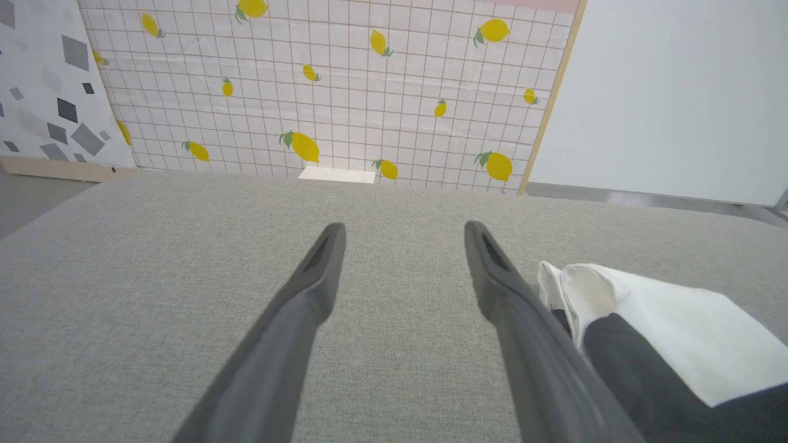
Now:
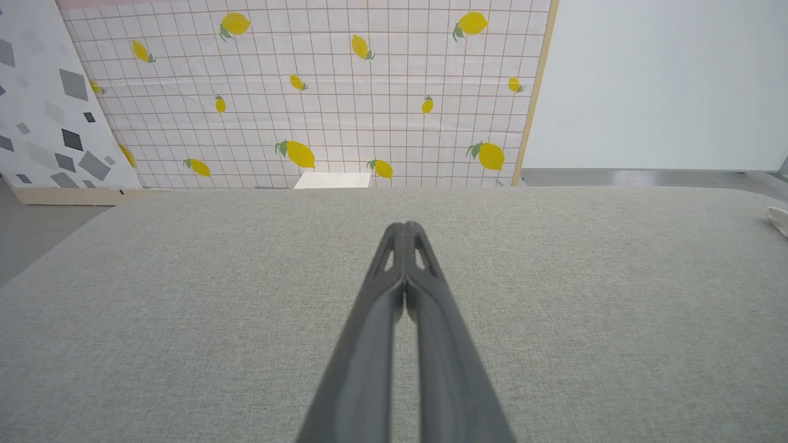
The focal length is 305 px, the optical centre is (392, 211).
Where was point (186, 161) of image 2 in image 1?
[185, 143]
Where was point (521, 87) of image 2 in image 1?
[535, 99]
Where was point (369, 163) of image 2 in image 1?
[375, 163]
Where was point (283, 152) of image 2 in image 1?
[287, 144]
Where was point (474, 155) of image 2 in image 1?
[482, 163]
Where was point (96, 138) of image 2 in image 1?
[93, 111]
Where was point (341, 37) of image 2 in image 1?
[360, 31]
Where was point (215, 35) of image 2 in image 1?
[230, 16]
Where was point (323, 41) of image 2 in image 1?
[341, 33]
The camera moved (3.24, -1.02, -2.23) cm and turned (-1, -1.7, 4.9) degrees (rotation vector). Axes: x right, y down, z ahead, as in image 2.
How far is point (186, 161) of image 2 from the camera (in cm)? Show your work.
Match in image 1: (185, 143)
Lens distortion: small
Without the rotation = (185, 143) rotated by (1, 1.7, -4.9) degrees = (192, 156)
Shift in x = 192 - 186 = 6 px, too small to triangulate
Depth: about 93.2 cm
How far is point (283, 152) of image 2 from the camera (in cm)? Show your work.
Match in image 1: (287, 144)
Lens distortion: small
Without the rotation = (287, 144) rotated by (1, 1.7, -4.9) degrees = (291, 148)
Shift in x = 291 - 283 = 8 px, too small to triangulate
Depth: about 90.7 cm
